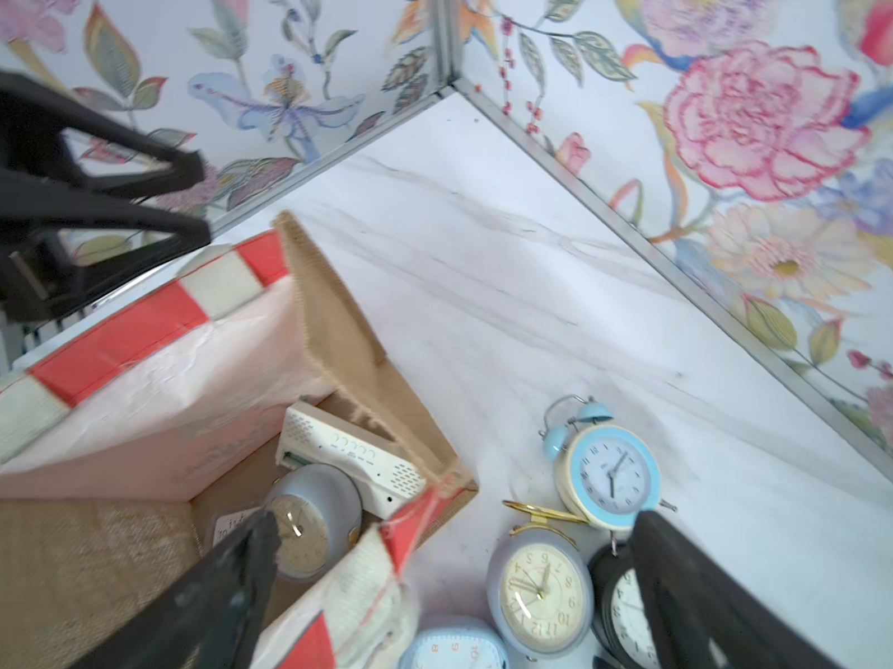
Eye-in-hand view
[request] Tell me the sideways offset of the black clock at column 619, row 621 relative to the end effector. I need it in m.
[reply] 0.132 meters to the right
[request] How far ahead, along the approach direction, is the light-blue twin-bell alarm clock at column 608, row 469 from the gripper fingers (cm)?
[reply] roughly 18.1 centimeters
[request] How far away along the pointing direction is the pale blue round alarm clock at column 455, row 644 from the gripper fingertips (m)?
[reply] roughly 0.100 meters
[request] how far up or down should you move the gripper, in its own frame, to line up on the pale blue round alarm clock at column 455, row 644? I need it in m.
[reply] 0.264 meters down
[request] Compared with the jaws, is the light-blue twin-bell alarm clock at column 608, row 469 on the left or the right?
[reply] right
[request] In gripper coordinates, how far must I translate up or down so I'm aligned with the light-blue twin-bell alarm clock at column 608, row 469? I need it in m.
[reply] 0.169 meters down
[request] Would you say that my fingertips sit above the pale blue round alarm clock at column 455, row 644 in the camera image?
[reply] yes
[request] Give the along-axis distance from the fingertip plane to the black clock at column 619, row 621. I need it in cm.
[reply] roughly 10.7 centimeters
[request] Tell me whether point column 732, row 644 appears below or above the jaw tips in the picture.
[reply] below
